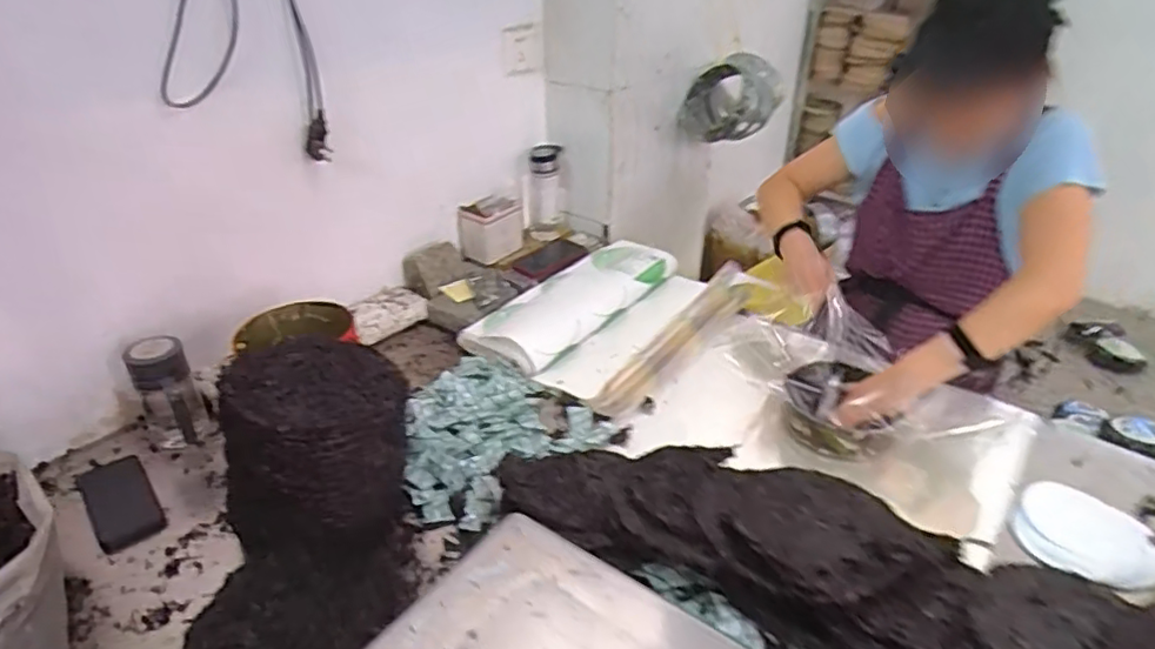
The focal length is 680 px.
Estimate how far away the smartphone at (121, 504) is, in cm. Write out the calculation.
Opposite edges: (102, 464), (137, 543)
Physical size across the line of sight ≈ 11.7 cm
Apparent size = √((137 − 102)² + (543 − 464)²) = 86 px
Depth = focal length × physical size ÷ apparent size = 680 × 11.7 ÷ 86 = 92.5 cm
